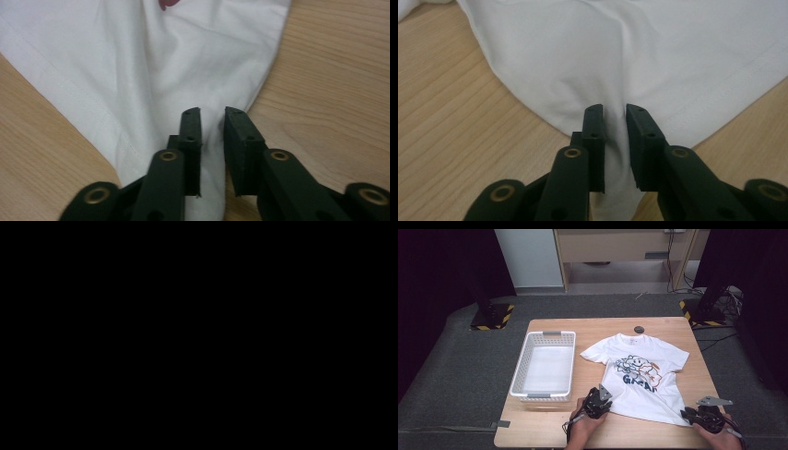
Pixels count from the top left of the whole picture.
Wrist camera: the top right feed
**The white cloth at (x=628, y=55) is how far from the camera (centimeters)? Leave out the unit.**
12

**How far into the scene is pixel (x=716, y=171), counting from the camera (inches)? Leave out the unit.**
4

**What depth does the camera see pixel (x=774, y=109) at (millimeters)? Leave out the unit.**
116

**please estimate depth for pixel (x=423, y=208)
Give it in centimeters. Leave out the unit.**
10

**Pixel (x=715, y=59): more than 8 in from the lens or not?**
no

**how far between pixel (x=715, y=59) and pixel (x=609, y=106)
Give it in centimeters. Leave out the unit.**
7

